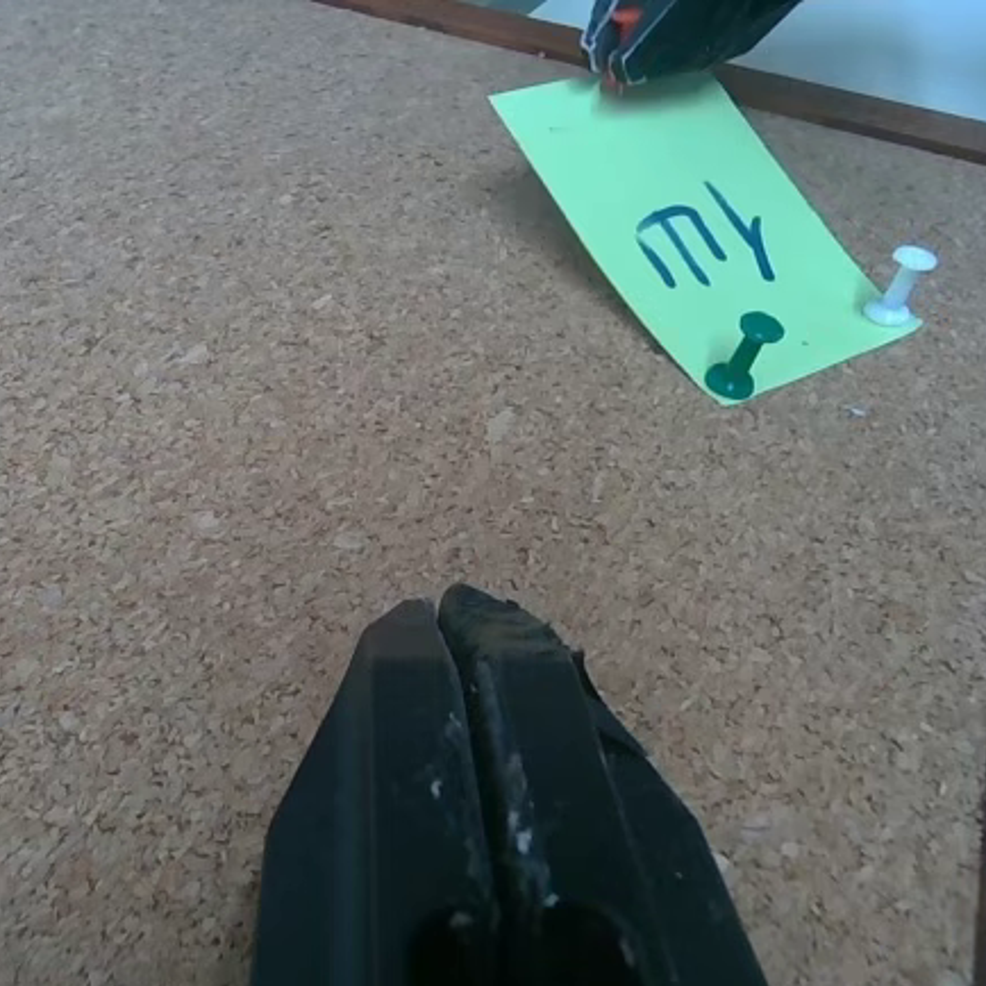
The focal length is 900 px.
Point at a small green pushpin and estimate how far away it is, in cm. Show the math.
Pixel: (730, 380)
Edge pixels: (723, 394), (766, 314)
Apparent span = √((766 - 723)² + (394 - 314)²) = 91 px
True span ≈ 1.4 cm
Distance = focal length · true span / apparent span = 900 · 1.4 / 91 = 13.8 cm
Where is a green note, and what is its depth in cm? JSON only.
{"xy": [659, 176], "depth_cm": 17.1}
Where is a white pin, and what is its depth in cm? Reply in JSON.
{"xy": [893, 307], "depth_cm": 15.5}
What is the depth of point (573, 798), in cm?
6.4
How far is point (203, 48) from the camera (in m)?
0.220
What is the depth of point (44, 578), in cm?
11.1
